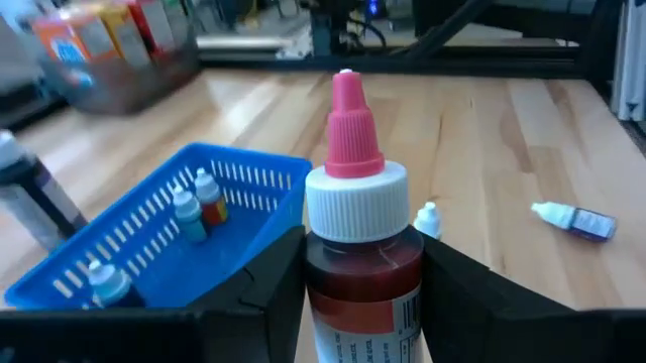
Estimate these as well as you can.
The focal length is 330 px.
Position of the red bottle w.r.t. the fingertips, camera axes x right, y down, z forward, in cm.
(-0.1, -0.5, -3.0)

